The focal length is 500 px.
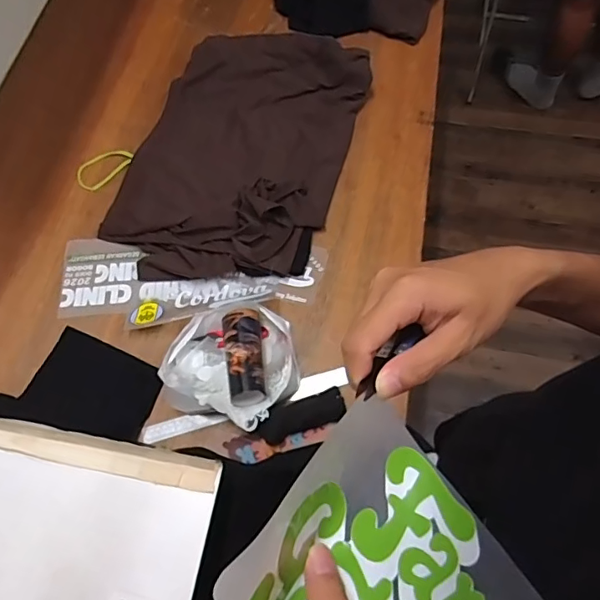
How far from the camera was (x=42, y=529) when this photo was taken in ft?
1.755

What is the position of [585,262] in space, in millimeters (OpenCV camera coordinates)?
(196, -26, 346)

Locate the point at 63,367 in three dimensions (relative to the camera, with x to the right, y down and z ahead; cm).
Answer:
(-37.2, 10.6, 79.1)

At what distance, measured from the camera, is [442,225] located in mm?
1789

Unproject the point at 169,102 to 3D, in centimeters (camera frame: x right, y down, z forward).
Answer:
(-25.6, -38.6, 98.2)

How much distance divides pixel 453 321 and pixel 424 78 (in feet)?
2.885

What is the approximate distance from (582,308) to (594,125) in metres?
1.987

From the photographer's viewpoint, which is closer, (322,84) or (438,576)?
(438,576)

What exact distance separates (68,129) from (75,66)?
0.168 m

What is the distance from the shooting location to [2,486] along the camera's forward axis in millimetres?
559

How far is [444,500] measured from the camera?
29.1cm

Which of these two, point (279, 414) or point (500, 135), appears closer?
point (279, 414)

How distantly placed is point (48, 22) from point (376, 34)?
0.710m

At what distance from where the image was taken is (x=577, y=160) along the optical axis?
75.63 inches

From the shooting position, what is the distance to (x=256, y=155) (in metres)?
0.926

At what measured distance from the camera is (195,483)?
558 mm

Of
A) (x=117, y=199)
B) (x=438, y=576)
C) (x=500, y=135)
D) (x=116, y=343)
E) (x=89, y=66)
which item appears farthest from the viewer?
(x=500, y=135)

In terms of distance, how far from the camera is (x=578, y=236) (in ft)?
5.871

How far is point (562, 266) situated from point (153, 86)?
0.968 m

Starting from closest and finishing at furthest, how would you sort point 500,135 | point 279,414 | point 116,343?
point 279,414
point 116,343
point 500,135

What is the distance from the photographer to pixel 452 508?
290mm

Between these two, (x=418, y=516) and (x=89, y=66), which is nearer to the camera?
(x=418, y=516)

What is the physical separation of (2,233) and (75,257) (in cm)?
15.3
